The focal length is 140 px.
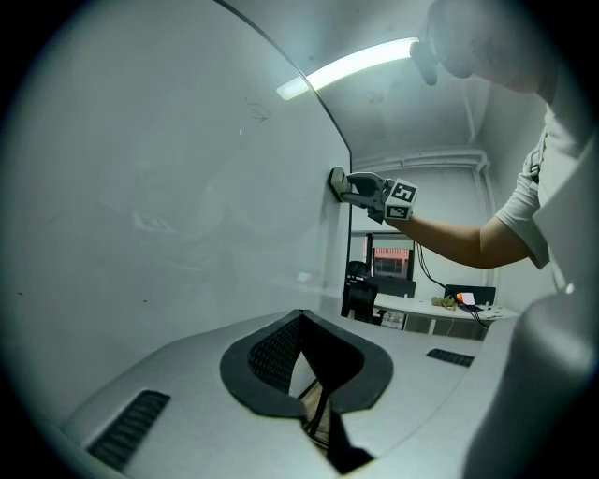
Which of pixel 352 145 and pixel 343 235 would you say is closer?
pixel 343 235

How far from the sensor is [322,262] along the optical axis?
34.0 centimetres

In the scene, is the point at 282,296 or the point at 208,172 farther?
the point at 282,296

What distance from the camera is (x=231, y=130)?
0.140m

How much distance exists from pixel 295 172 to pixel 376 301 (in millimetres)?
1887

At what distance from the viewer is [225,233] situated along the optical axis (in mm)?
147

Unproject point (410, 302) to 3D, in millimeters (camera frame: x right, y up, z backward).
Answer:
(1411, -800, -1449)

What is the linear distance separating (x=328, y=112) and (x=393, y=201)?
0.372 metres

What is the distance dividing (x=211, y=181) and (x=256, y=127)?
113 mm

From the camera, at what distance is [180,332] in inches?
4.02

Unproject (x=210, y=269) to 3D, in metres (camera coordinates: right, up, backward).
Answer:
(-0.094, -0.031, -0.133)

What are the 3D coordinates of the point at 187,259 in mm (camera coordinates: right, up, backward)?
(-108, -19, -114)

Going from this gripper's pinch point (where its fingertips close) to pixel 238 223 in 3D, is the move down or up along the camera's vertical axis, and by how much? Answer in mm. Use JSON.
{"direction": "up", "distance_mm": 74}

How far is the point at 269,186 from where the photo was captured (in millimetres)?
197

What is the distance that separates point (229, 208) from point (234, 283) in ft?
0.289

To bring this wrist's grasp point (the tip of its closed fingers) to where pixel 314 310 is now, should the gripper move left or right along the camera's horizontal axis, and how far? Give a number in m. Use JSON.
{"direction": "right", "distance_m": 0.025}

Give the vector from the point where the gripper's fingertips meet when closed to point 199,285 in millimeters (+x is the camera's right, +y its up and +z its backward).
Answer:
(-110, 7, -13)

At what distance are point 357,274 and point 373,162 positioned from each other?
1.872 meters

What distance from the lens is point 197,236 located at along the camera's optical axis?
12.2 cm

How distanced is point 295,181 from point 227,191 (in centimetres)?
13.4

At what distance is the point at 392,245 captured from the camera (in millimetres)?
2184

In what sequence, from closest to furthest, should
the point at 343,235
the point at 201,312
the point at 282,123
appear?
the point at 201,312 < the point at 282,123 < the point at 343,235

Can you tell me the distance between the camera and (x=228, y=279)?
0.150 metres

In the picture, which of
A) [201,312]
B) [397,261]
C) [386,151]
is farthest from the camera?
[397,261]

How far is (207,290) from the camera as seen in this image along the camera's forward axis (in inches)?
5.08

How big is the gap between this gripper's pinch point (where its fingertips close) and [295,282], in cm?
14.6

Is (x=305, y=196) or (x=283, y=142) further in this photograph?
(x=305, y=196)
